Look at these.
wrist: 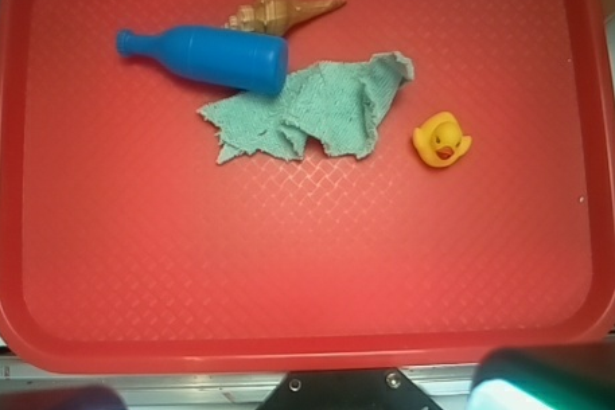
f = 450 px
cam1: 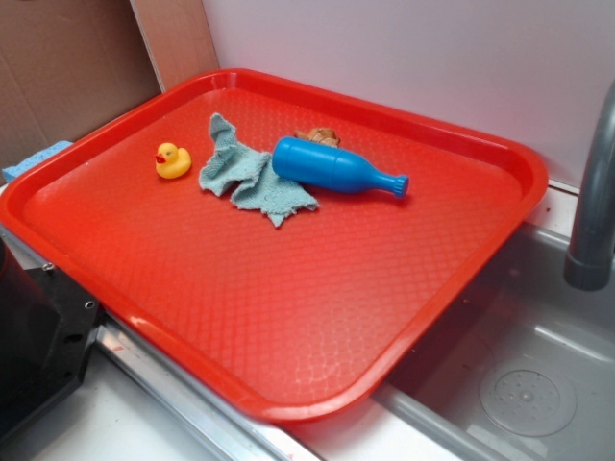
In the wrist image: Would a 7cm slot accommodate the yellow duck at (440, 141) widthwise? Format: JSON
{"answer": true}

